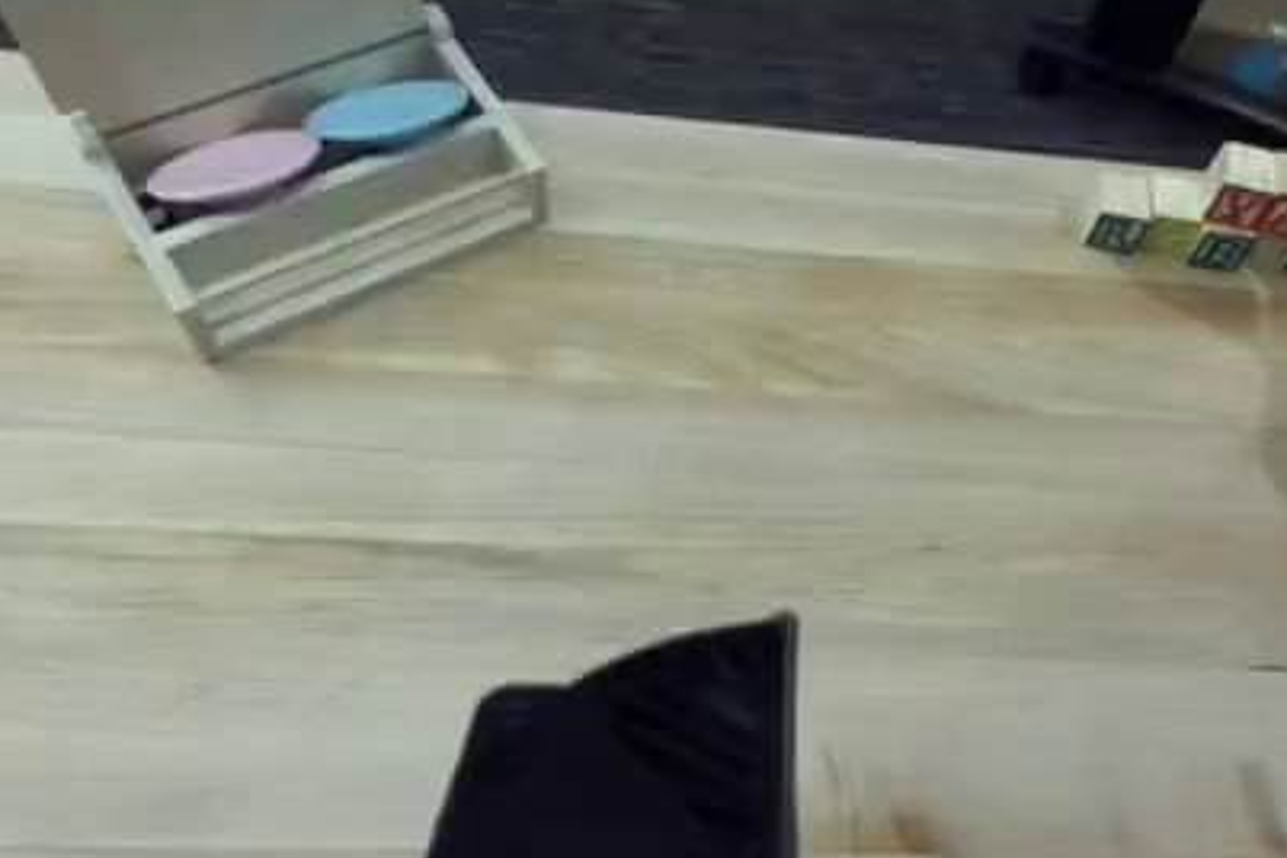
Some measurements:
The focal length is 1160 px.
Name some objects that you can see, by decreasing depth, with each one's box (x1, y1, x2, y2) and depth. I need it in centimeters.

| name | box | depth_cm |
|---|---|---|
| wooden letter block | [1188, 227, 1258, 272] | 68.0 |
| wooden letter block | [1146, 170, 1210, 263] | 66.5 |
| wooden letter block | [1082, 173, 1153, 256] | 66.2 |
| wooden letter block | [1207, 144, 1277, 234] | 64.1 |
| blue round lid | [304, 80, 471, 144] | 59.6 |
| pink round lid | [147, 128, 320, 205] | 56.7 |

